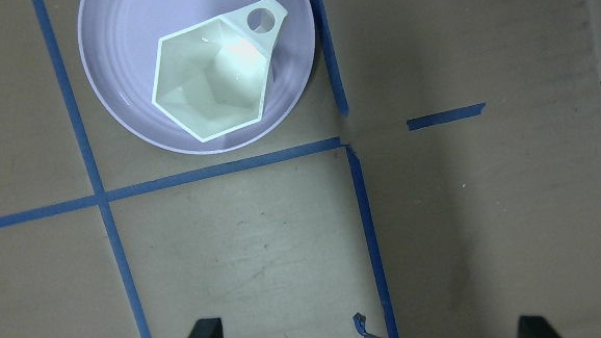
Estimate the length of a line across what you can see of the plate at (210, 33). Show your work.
Real size: about 20.0 cm
Opposite edges: (78, 33), (314, 33)
Size in the image = 314 - 78 = 236 px
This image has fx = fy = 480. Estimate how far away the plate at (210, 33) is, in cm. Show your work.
Distance from the camera = focal length * real size / size in the image = 480 * 20.0 / 236 = 40.7 cm
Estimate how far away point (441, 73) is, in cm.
44.1
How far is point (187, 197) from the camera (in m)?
0.46
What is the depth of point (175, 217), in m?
0.46
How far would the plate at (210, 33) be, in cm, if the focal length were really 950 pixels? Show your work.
Distance from the camera = focal length * real size / size in the image = 950 * 20.0 / 236 = 80.5 cm
